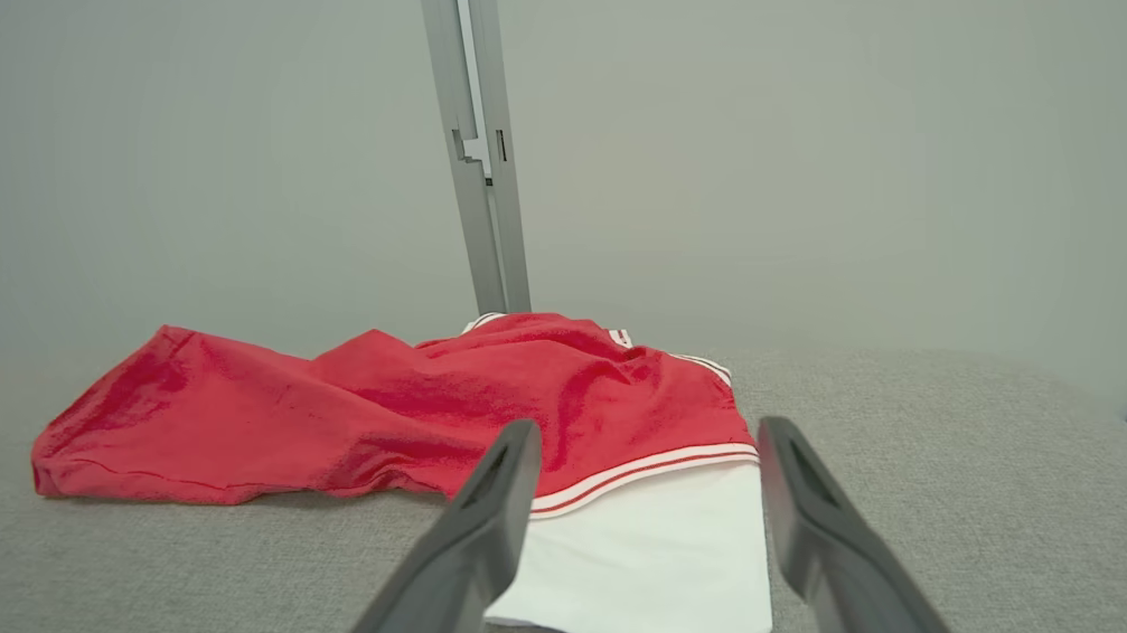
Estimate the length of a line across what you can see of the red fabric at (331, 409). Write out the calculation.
Real size ≈ 39.9 cm
Edges: (56, 418), (731, 398)
Size in pixels = √((731 - 56)² + (418 - 398)²) = 675 px
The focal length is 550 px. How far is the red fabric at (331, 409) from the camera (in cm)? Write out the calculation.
Distance from the camera = focal length × real size / size in pixels = 550 × 39.9 / 675 = 32.5 cm
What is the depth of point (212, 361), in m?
0.353
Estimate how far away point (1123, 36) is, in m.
0.579
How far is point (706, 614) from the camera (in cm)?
22.9
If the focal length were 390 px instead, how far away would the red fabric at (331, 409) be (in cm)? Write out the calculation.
Distance from the camera = focal length × real size / size in pixels = 390 × 39.9 / 675 = 23.1 cm
